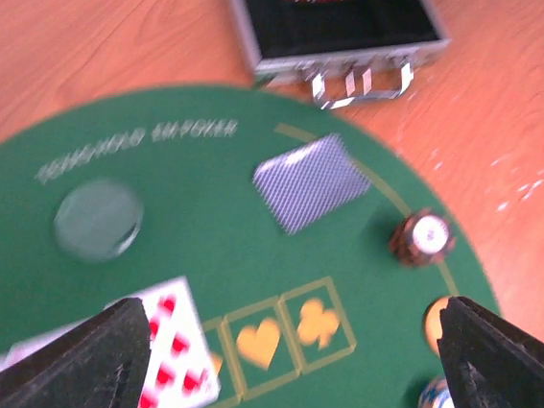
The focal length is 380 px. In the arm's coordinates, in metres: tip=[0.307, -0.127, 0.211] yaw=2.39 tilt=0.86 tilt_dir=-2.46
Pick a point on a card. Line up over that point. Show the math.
Card: at (180, 384)
Going straight down, the gripper lands at: (251, 340)
Offset right in the picture ~ -0.048 m
Offset up in the picture ~ -0.028 m
Picture right, in the arm's axes = (cos(yaw), sin(yaw)) = (cos(2.39), sin(2.39)) = (-0.731, 0.683)
Picture up, in the arm's axes = (-sin(yaw), cos(yaw)) = (-0.683, -0.731)
Move = offset right * picture right + offset up * picture up = -0.048 * (-0.731, 0.683) + (-0.028) * (-0.683, -0.731) = (0.054, -0.012) m
Target = tip + move = (0.307, -0.127) + (0.054, -0.012) = (0.361, -0.139) m
Distance to move = sqrt(0.054**2 + (-0.012)**2) = 0.055 m
Lined up before moving (within 0.02 m)? 0.055 >= 0.02, so no
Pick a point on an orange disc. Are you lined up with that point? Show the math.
Orange disc: at (432, 317)
Going straight down, the gripper lands at: (251, 340)
Offset right in the picture ~ 0.145 m
Offset up in the picture ~ 0.018 m
Picture right, in the arm's axes = (cos(yaw), sin(yaw)) = (cos(2.39), sin(2.39)) = (-0.731, 0.683)
Picture up, in the arm's axes = (-sin(yaw), cos(yaw)) = (-0.683, -0.731)
Move = offset right * picture right + offset up * picture up = 0.145 * (-0.731, 0.683) + 0.018 * (-0.683, -0.731) = (-0.118, 0.086) m
Target = tip + move = (0.307, -0.127) + (-0.118, 0.086) = (0.189, -0.041) m
Distance to move = sqrt((-0.118)**2 + 0.086**2) = 0.146 m
Lined up (within 0.02 m)? 0.146 >= 0.02, so no
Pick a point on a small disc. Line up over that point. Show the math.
Small disc: at (97, 221)
Going straight down, the gripper lands at: (251, 340)
Offset right in the picture ~ -0.121 m
Offset up in the picture ~ 0.084 m
Picture right, in the arm's axes = (cos(yaw), sin(yaw)) = (cos(2.39), sin(2.39)) = (-0.731, 0.683)
Picture up, in the arm's axes = (-sin(yaw), cos(yaw)) = (-0.683, -0.731)
Move = offset right * picture right + offset up * picture up = -0.121 * (-0.731, 0.683) + 0.084 * (-0.683, -0.731) = (0.031, -0.144) m
Target = tip + move = (0.307, -0.127) + (0.031, -0.144) = (0.338, -0.271) m
Distance to move = sqrt(0.031**2 + (-0.144)**2) = 0.147 m
Lined up before moving (within 0.02 m)? 0.147 >= 0.02, so no
